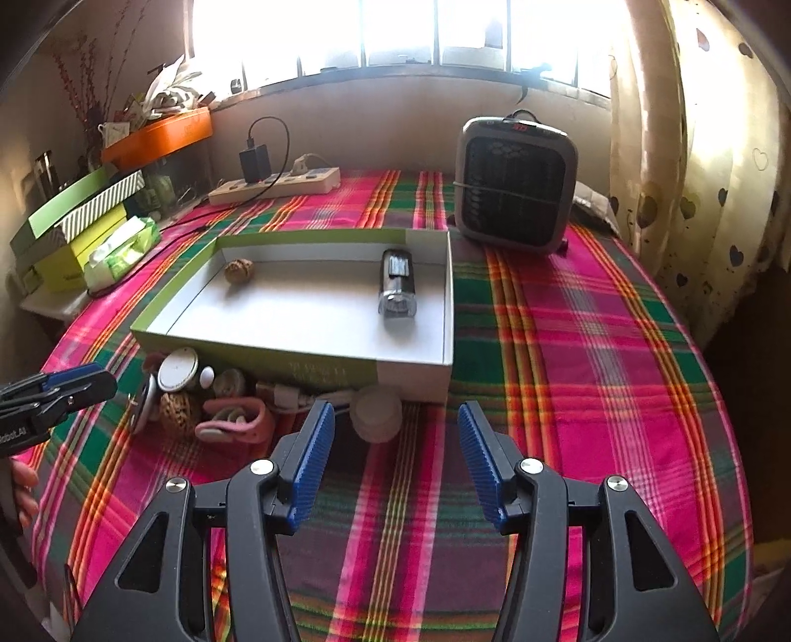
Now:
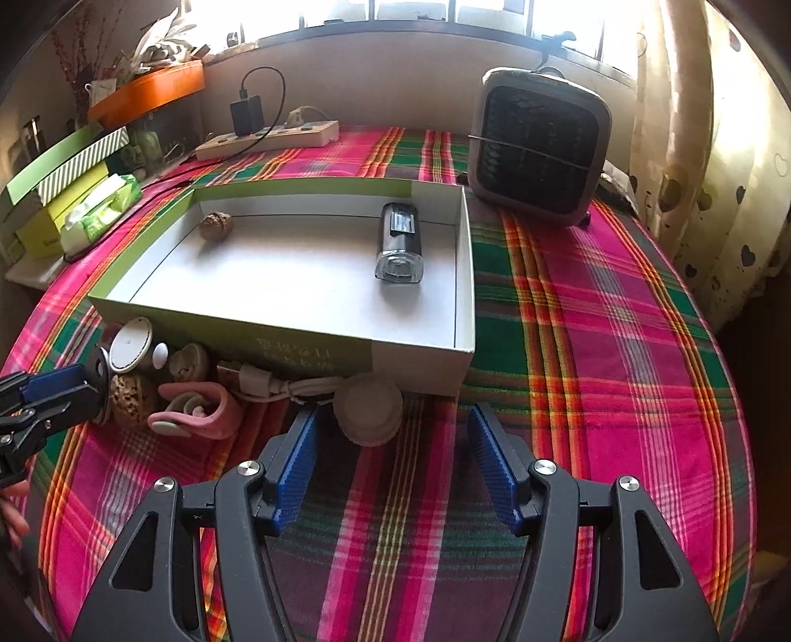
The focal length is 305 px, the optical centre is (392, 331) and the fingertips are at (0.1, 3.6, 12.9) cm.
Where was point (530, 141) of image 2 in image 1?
[507, 184]
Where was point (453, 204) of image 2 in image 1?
[441, 247]
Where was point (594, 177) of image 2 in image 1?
[565, 210]
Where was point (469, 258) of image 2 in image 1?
[451, 293]
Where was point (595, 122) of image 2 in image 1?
[562, 161]
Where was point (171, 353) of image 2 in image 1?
[216, 375]
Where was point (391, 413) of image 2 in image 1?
[393, 416]
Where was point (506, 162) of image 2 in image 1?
[487, 205]
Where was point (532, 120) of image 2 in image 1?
[507, 164]
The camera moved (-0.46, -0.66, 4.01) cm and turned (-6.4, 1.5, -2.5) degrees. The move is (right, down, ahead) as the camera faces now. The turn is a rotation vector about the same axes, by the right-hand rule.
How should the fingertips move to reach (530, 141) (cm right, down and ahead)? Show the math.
Same point in image 1: (507, 184)
Lens distortion: too large to triangulate
Estimated depth ≈ 18.8 cm
Right of the camera ≈ 10.8 cm
Down from the camera ≈ -14.9 cm
Offset = (right, down, depth) - fingertips = (10.8, -14.9, 18.8) - (0.1, 3.6, 12.9) = (10.7, -18.5, 5.9) cm
Between the fingers? no
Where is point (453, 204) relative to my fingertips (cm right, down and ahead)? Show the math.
Same point in image 1: (441, 247)
Lens distortion: too large to triangulate
Estimated depth ≈ 20.6 cm
Right of the camera ≈ 4.4 cm
Down from the camera ≈ -9.3 cm
Offset = (right, down, depth) - fingertips = (4.4, -9.3, 20.6) - (0.1, 3.6, 12.9) = (4.3, -12.9, 7.7) cm
Between the fingers? no
